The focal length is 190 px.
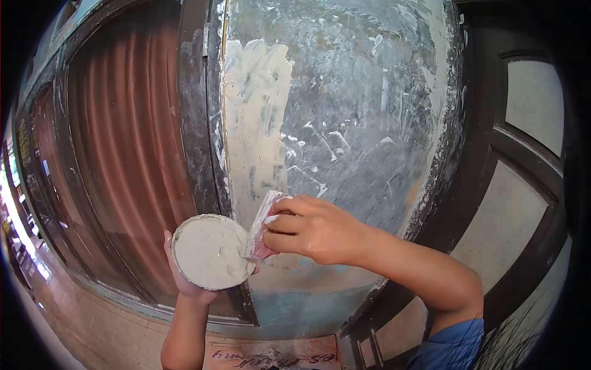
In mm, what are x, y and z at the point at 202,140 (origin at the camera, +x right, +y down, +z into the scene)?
(-197, -111, 395)

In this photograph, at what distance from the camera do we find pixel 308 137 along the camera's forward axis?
40.3 centimetres

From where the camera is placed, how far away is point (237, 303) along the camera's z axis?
754 millimetres

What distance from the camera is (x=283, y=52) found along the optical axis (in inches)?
12.08

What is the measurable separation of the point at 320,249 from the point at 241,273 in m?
0.154

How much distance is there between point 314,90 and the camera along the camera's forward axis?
1.158 feet

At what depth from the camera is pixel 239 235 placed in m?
0.340

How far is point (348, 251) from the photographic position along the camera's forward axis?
8.40 inches

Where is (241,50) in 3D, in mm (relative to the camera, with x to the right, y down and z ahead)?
(-94, -274, 297)

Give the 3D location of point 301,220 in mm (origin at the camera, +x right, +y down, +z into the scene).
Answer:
(15, 38, 217)

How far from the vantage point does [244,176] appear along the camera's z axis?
440 millimetres

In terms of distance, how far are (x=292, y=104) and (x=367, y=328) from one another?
1222mm

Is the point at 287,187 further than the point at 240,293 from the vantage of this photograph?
No

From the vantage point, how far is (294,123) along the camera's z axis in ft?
1.267

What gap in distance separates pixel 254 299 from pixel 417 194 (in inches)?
30.12

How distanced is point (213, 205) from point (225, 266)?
244 mm

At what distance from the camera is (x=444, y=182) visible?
423 millimetres

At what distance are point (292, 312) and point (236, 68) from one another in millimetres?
1005

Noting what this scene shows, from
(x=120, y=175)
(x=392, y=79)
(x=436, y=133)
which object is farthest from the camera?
(x=120, y=175)

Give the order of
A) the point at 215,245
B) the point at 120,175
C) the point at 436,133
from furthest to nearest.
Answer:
the point at 120,175, the point at 436,133, the point at 215,245

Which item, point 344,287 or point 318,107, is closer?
point 318,107

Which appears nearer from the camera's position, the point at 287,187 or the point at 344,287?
the point at 287,187

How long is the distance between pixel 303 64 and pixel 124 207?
1.022m
